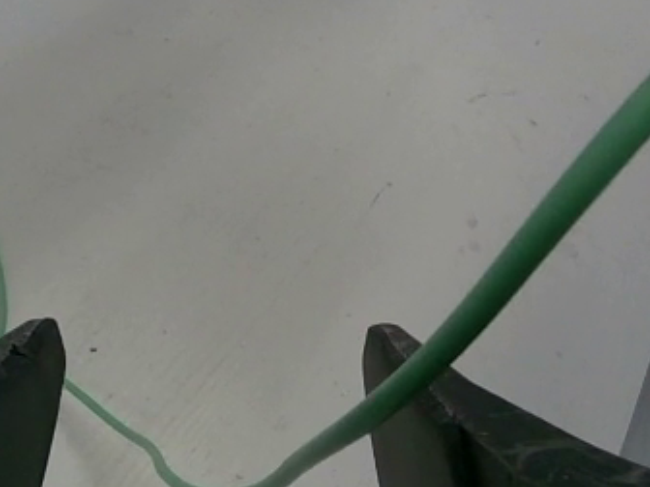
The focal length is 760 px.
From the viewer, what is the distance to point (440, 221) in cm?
41.0

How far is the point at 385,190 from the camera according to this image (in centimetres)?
41.5

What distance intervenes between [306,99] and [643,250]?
0.203m

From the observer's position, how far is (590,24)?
0.558m

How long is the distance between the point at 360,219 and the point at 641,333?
0.150 m

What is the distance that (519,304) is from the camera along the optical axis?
15.27 inches

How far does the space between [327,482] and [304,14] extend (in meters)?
0.307

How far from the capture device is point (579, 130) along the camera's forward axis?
48.2 cm

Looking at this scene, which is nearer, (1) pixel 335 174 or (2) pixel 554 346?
(2) pixel 554 346

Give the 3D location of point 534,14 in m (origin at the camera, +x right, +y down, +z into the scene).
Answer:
(0.145, -0.160, 0.550)

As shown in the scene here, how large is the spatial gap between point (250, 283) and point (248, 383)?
0.052 metres

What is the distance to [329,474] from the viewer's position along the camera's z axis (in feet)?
1.016

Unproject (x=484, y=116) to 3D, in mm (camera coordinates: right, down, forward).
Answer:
(94, -76, 470)

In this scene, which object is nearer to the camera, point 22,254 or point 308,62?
point 22,254

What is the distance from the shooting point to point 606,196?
452mm

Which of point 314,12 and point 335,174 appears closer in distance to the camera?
point 335,174

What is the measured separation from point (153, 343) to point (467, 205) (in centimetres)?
18.9

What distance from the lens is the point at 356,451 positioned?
31.9 centimetres

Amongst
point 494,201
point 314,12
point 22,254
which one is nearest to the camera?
point 22,254

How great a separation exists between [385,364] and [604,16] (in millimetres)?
511

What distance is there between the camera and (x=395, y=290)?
0.375 meters

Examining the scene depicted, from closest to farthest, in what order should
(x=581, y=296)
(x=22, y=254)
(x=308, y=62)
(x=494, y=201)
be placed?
1. (x=22, y=254)
2. (x=581, y=296)
3. (x=494, y=201)
4. (x=308, y=62)

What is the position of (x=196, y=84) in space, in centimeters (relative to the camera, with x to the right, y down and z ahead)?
(-7.4, -9.1, 43.1)
